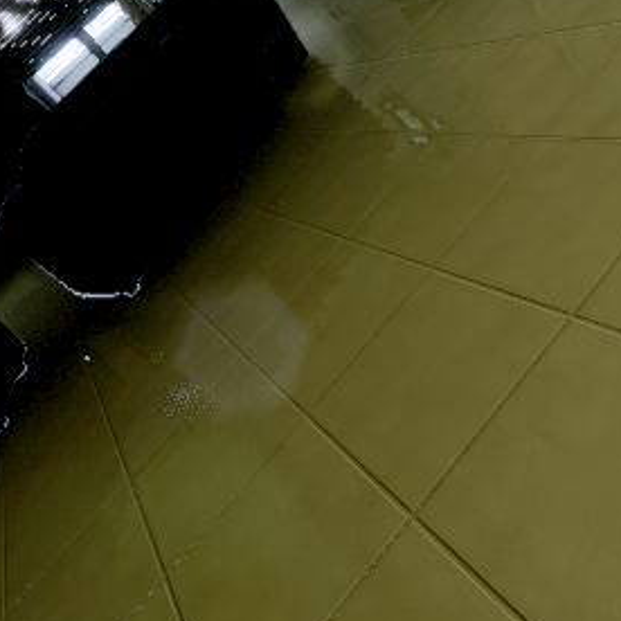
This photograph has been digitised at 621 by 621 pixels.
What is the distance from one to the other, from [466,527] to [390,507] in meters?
0.19

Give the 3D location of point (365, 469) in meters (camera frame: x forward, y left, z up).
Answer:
(1.61, -0.11, -0.32)

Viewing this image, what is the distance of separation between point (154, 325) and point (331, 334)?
121cm

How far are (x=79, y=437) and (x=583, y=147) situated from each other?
2008 mm

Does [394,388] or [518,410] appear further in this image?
[394,388]

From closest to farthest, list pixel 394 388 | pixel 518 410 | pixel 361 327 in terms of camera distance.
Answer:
pixel 518 410 → pixel 394 388 → pixel 361 327

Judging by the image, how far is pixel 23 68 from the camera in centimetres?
834

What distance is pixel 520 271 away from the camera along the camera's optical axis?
66.4 inches

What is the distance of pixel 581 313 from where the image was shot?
1.48m

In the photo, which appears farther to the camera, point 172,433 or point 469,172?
point 172,433

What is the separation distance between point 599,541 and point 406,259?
1.01 m

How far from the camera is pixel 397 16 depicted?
374 cm

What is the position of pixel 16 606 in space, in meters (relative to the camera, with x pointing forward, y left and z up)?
(2.23, 0.85, -0.83)

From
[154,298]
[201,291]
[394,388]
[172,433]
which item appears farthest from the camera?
[154,298]

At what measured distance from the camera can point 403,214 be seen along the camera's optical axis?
2227 millimetres

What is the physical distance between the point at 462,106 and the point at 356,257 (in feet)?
2.30

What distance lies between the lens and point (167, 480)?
6.97 ft

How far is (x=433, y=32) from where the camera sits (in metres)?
3.18

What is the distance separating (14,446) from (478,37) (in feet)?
8.47

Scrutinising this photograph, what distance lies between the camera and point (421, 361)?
67.6 inches

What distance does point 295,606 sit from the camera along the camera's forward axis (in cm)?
150

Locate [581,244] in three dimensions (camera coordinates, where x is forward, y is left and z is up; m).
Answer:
(1.61, -0.59, 0.16)

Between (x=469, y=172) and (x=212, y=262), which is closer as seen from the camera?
(x=469, y=172)
